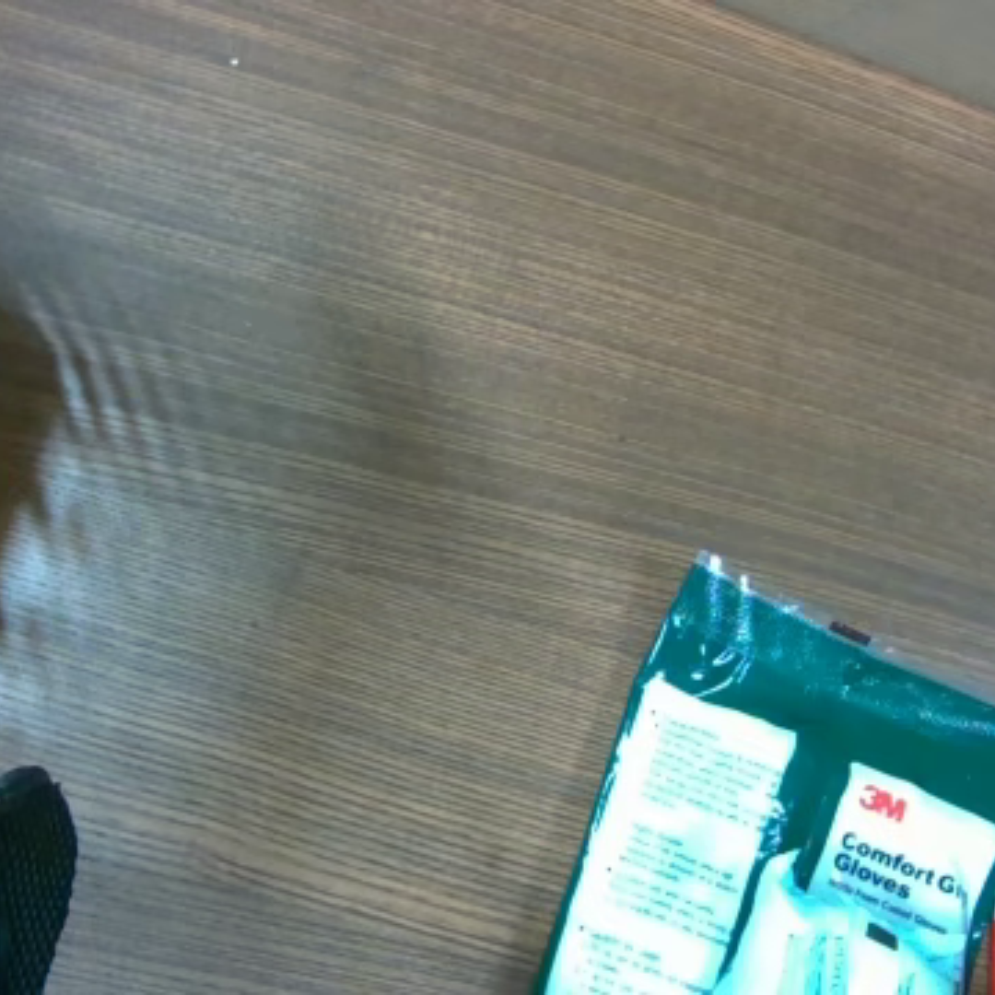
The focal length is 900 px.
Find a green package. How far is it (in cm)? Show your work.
Position in the image: (789, 866)
Endpoints: (609, 768), (993, 892)
Apparent size = sqrt((993 - 609)**2 + (892 - 768)**2) = 404 px
Physical size ~ 13.3 cm
Distance from the camera = focal length * physical size / apparent size = 900 * 13.3 / 404 = 29.6 cm
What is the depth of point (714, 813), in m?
0.283
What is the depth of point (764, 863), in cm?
28.0
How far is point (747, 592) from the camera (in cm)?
31.4
